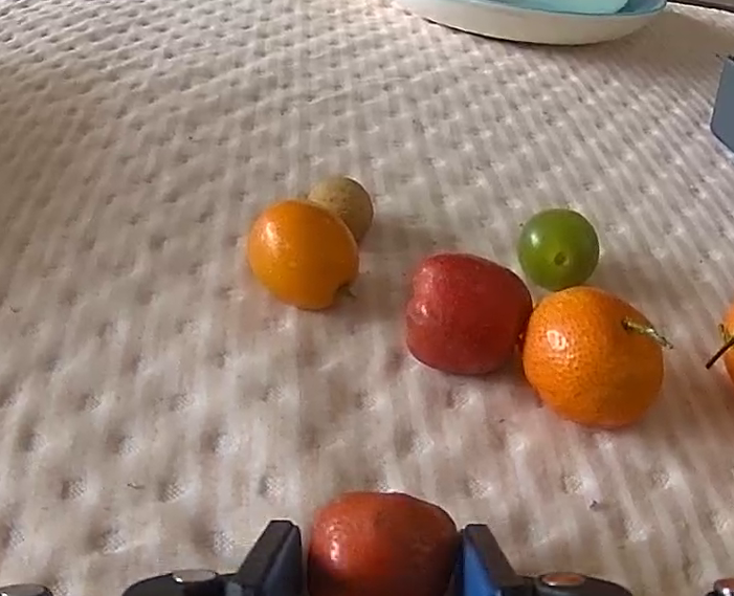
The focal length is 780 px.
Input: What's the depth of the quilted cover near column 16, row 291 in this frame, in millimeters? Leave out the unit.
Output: 237
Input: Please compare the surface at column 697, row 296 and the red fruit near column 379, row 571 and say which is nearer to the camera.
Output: red fruit near column 379, row 571
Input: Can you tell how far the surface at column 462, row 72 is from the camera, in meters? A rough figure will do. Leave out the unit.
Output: 0.40
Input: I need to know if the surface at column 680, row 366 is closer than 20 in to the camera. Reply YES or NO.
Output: YES
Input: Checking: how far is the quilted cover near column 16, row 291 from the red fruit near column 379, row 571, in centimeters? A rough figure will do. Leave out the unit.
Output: 16
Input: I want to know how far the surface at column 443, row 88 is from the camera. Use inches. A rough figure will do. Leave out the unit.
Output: 15
